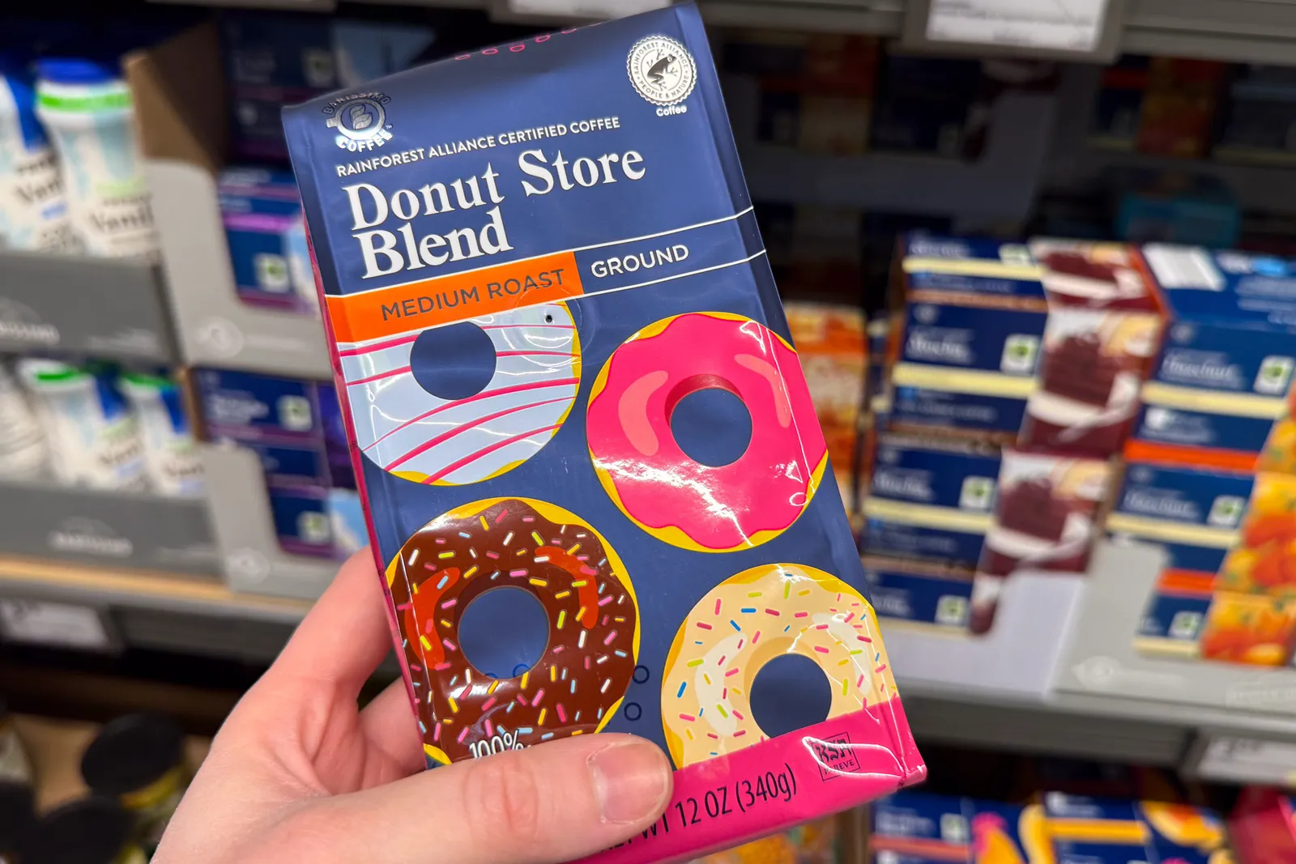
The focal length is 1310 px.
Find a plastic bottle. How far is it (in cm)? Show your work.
Pixel: (96, 155)
Endpoints: (68, 60), (127, 254)
Size in the image = sqrt((127 - 68)**2 + (254 - 60)**2) = 203 px
Real size ~ 14.5 cm
Depth = focal length * real size / size in the image = 1310 * 14.5 / 203 = 93.6 cm
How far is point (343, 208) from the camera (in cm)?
68.7
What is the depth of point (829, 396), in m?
0.919
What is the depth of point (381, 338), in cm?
68.8
